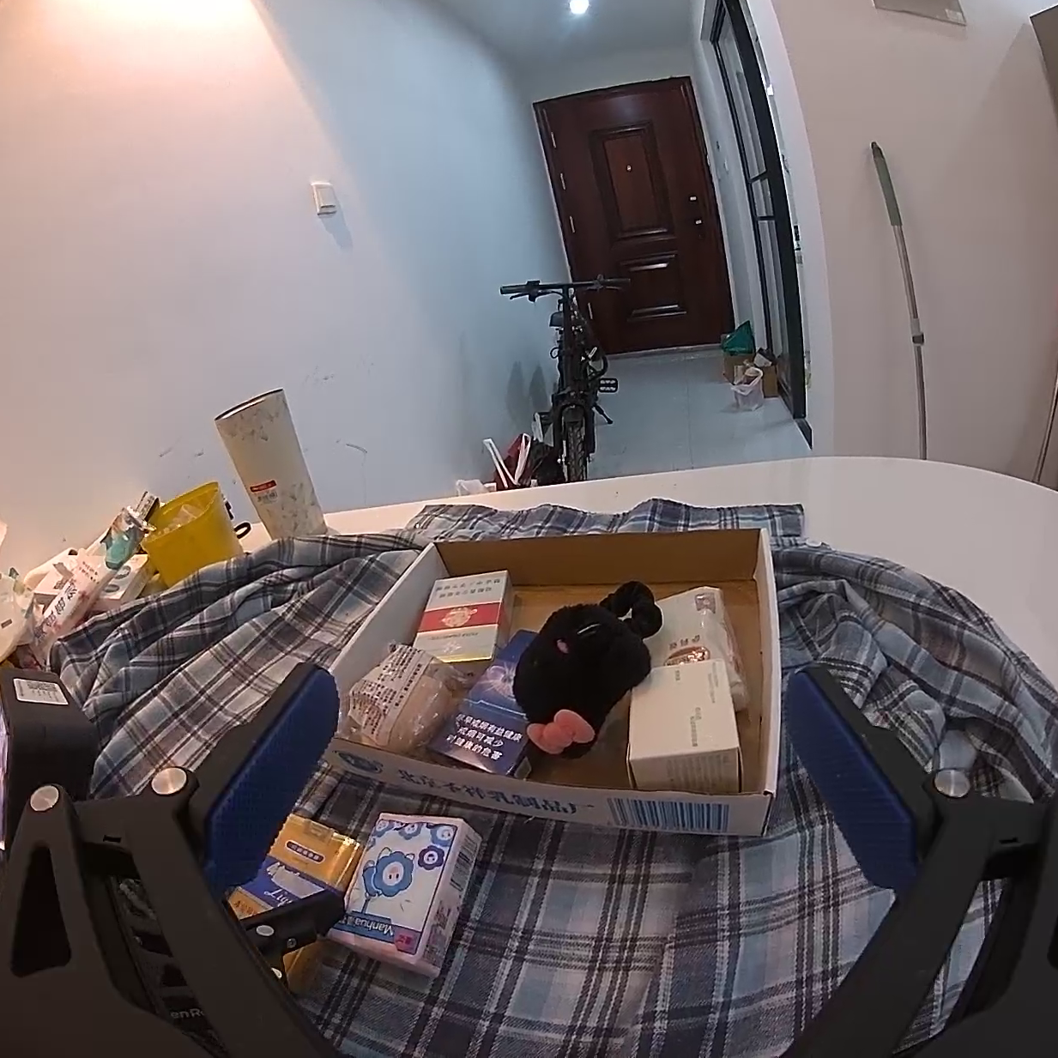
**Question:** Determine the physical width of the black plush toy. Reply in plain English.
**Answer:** Roughly 4.8 centimetres.

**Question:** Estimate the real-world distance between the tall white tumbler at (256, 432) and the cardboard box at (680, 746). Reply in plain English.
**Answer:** ~47.8 centimetres

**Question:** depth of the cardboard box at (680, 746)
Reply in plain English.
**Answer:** Roughly 18.0 centimetres from the viewpoint.

